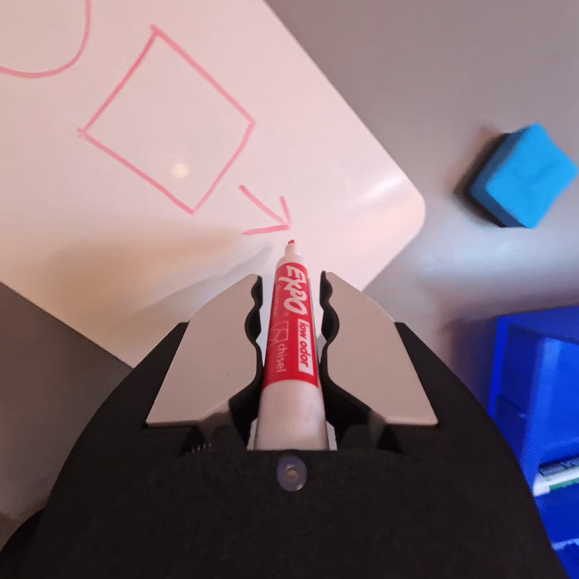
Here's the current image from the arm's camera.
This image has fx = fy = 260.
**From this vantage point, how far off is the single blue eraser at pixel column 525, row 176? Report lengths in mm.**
167 millimeters

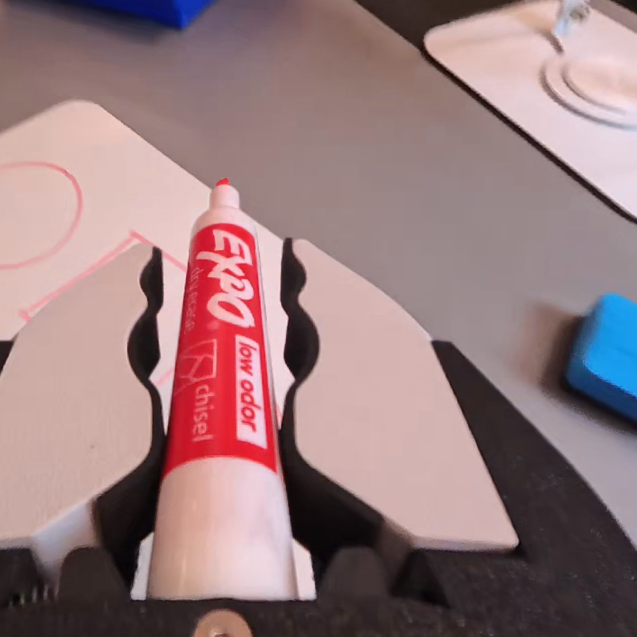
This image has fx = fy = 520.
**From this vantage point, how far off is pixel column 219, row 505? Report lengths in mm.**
64 millimeters

